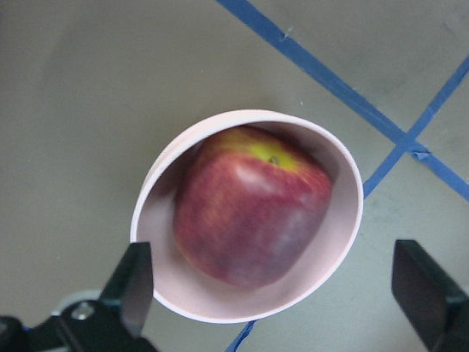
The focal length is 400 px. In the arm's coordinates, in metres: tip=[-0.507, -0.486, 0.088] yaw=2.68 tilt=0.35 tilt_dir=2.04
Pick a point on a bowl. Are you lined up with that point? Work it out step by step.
Bowl: pixel (199, 297)
Spot straight below the gripper: (257, 228)
Offset right in the picture ≈ -0.025 m
Offset up in the picture ≈ -0.056 m
Picture right, in the arm's axes = (cos(yaw), sin(yaw)) = (cos(2.68), sin(2.68)) = (-0.895, 0.445)
Picture up, in the arm's axes = (-sin(yaw), cos(yaw)) = (-0.445, -0.895)
Move = offset right · picture right + offset up · picture up = -0.025 · (-0.895, 0.445) + (-0.056) · (-0.445, -0.895) = (0.047, 0.039) m
Target = tip + move = (-0.507, -0.486) + (0.047, 0.039) = (-0.460, -0.447) m
Length of the move = √(0.047² + 0.039²) = 0.061 m
Lined up (within 0.02 m)? 0.061 ≥ 0.02, so no
